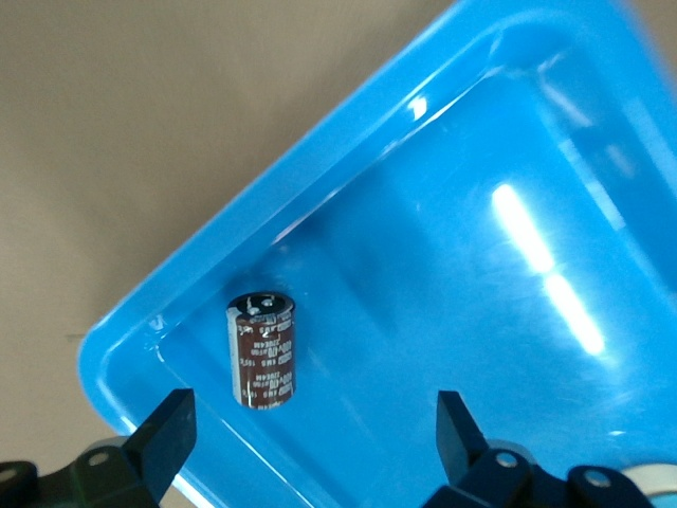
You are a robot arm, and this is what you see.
Find the tray and give the pixel.
Answer: <476, 212>
Where in the image can you see the dark-brown electrolytic capacitor?
Answer: <261, 350>
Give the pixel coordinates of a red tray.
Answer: no red tray visible
